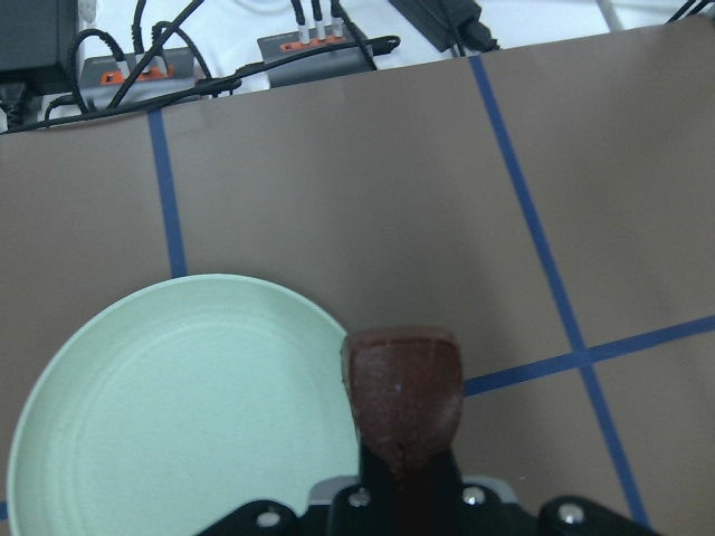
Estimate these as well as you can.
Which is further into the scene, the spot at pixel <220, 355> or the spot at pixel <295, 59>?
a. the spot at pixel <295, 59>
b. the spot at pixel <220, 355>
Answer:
a
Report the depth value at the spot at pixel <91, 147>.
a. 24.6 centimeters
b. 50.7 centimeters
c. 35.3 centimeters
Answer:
c
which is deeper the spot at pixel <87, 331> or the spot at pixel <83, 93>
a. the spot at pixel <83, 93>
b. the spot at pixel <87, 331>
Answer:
a
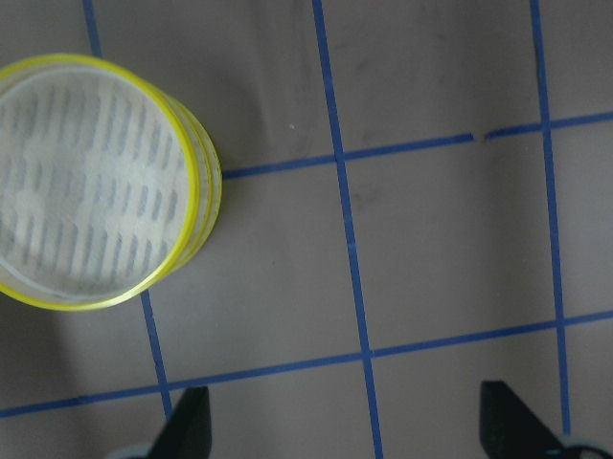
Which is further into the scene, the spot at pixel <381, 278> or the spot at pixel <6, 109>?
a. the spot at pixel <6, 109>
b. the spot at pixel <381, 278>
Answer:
b
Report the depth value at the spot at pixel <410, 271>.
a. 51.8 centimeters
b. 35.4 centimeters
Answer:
a
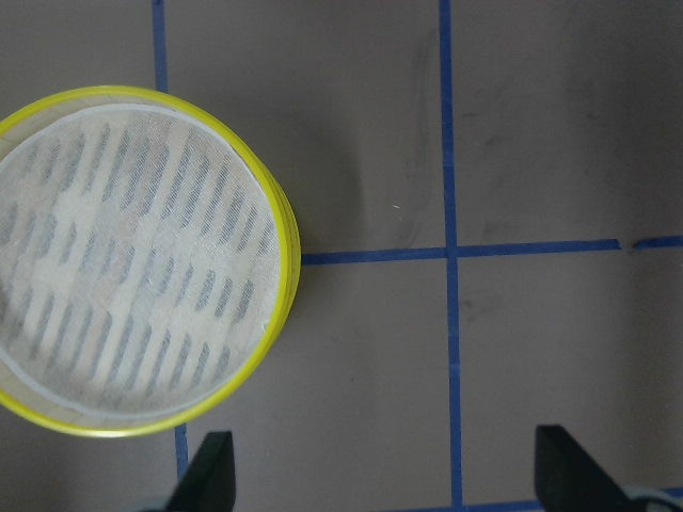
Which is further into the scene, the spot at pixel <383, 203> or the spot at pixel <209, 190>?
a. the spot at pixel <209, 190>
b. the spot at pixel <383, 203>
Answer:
b
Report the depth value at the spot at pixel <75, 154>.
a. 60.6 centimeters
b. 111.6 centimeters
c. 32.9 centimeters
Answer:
c
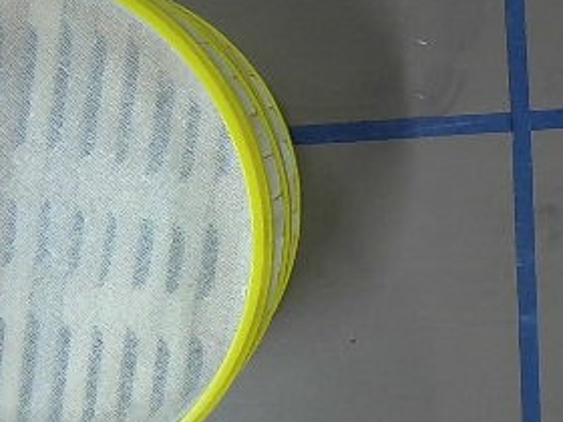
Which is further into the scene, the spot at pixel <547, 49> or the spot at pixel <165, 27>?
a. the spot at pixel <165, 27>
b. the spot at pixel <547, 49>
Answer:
b
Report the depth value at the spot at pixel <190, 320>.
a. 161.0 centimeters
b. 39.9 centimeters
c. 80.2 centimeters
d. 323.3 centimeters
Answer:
b
